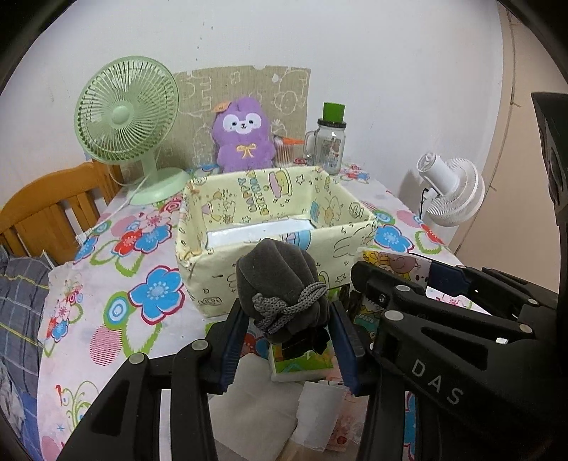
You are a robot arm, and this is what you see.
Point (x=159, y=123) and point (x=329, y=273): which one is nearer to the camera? Point (x=329, y=273)
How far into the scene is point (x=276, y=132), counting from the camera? About 55.6 centimetres
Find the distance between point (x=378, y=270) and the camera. About 11.1 centimetres
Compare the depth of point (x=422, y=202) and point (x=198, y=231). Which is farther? Point (x=422, y=202)
